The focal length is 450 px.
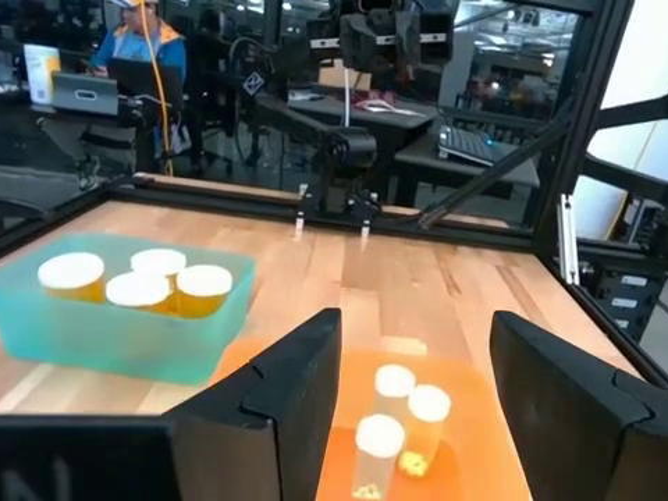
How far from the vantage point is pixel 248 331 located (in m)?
0.46

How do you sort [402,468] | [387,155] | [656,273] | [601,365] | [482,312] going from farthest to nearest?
[387,155], [656,273], [482,312], [402,468], [601,365]

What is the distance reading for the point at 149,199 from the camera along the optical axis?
0.78 m

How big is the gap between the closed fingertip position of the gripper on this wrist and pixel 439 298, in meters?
0.48

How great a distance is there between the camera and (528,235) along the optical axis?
81.2 cm

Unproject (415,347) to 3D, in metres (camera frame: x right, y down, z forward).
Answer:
(0.086, 0.101, 0.464)

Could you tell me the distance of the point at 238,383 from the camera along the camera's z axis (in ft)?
0.23

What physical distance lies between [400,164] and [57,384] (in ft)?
3.03

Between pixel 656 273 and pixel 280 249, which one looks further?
pixel 656 273

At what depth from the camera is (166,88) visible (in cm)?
247.2

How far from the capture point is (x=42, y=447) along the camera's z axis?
0.04m

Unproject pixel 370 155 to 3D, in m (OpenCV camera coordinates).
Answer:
(0.061, -0.153, 0.726)

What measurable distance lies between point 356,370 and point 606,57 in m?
0.61

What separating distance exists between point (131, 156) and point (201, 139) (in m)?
1.06

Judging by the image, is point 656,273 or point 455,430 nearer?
point 455,430

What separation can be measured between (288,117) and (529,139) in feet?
1.34

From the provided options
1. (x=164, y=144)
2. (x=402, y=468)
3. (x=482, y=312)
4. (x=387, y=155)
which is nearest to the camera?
(x=402, y=468)

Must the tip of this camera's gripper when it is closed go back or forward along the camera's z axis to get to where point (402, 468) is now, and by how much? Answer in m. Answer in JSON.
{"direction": "forward", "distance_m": 0.200}

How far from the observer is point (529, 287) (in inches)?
25.13

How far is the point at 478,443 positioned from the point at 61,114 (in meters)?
2.17

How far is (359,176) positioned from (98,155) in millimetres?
2186

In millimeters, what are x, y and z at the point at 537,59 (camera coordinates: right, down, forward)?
(1408, -1320, 2980)

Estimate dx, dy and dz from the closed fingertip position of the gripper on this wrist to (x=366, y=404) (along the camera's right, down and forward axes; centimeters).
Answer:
(0.5, 9.6, 23.0)

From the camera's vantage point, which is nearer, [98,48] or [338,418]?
[338,418]

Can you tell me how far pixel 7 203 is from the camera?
621mm

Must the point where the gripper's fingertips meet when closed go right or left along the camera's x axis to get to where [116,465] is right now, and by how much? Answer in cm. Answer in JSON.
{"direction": "left", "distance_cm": 3.8}

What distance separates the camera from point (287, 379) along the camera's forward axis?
0.07 meters
